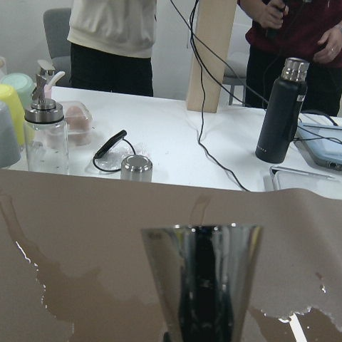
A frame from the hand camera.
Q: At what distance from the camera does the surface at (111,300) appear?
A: 27.9 centimetres
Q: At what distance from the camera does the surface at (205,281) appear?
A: 11.9 centimetres
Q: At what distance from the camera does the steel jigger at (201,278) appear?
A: 12.0 centimetres
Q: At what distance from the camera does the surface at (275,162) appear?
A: 77.1 centimetres
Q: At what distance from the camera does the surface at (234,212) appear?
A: 40.9 centimetres
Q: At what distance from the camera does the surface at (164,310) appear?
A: 12.8 centimetres
